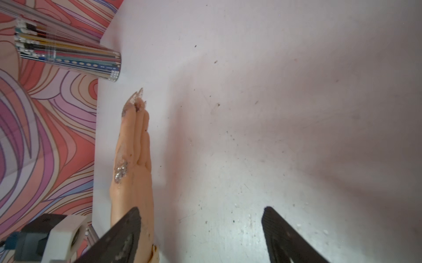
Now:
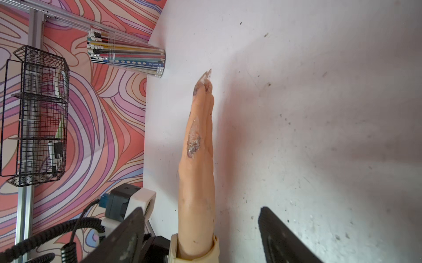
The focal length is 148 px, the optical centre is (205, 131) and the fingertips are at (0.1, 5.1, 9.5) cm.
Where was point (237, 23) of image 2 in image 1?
[192, 45]
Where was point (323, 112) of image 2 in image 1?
[256, 132]
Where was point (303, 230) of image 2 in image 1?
[244, 227]
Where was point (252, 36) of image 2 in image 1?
[205, 60]
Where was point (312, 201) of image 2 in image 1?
[250, 203]
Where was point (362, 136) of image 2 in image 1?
[279, 151]
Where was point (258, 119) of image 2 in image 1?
[210, 133]
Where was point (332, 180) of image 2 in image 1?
[262, 185]
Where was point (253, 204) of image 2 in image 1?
[207, 210]
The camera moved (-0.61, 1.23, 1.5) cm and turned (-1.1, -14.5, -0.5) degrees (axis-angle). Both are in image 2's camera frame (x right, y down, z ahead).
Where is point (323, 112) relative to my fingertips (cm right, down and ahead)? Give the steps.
Match in image 1: (256, 132)
Lens distortion: small
With the camera's turn undone = (256, 132) rotated by (1.1, 14.5, 0.5) degrees = (303, 130)
Parallax in x = 303 - 323 = -20 px
Pixels from centre = 303 - 205 = 98 px
Depth = (focal length * move right - pixels from centre * move ahead) / parallax = (148 * (-0.61) - 98 * 1.5) / (-20) = (-90.28 - 147) / (-20) = -237.28 / (-20) = 11.9 cm
Right of the camera = (x - centre x) * depth / focal length = (323 - 205) * 11.9 / 148 = 9.5 cm
Down from the camera = (y - centre y) * depth / focal length = (112 - 131) * 11.9 / 148 = -1.5 cm
Offset = (right, down, depth) - fingertips = (9.5, -1.5, 11.9) - (0.1, 5.1, 9.5) = (9.4, -6.6, 2.4) cm
Between the fingers? no
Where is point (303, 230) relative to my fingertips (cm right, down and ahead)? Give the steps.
Match in image 1: (244, 227)
Lens distortion: small
With the camera's turn undone = (244, 227) rotated by (1.1, 14.5, 0.5) degrees = (286, 233)
Parallax in x = 286 - 303 = -17 px
Pixels from centre = 286 - 205 = 81 px
Depth = (focal length * move right - pixels from centre * move ahead) / parallax = (148 * (-0.61) - 81 * 1.5) / (-17) = (-90.28 - 121.5) / (-17) = -211.78 / (-17) = 12.5 cm
Right of the camera ≈ 8.4 cm
Down from the camera ≈ 7.8 cm
Offset = (right, down, depth) - fingertips = (8.4, 7.8, 12.5) - (0.1, 5.1, 9.5) = (8.3, 2.7, 3.0) cm
Between the fingers? no
